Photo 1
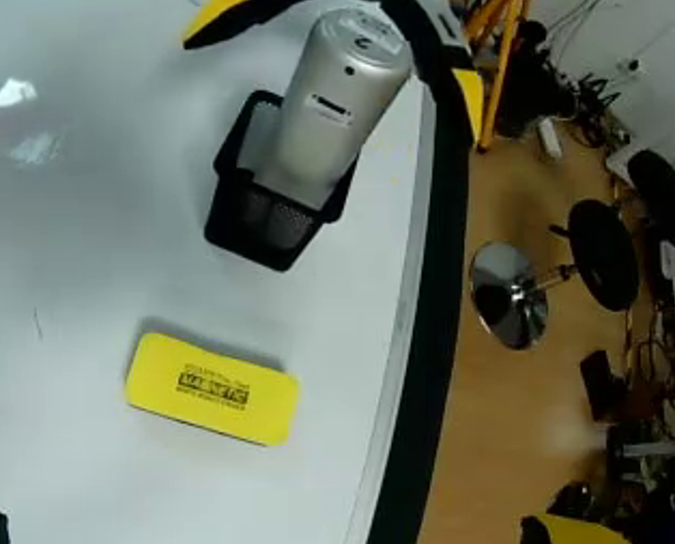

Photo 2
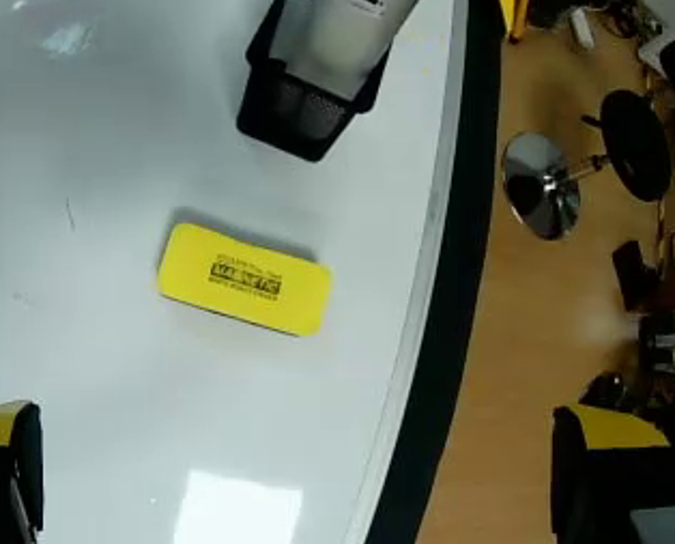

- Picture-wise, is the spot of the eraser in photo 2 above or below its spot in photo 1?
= above
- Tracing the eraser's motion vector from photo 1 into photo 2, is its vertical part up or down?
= up
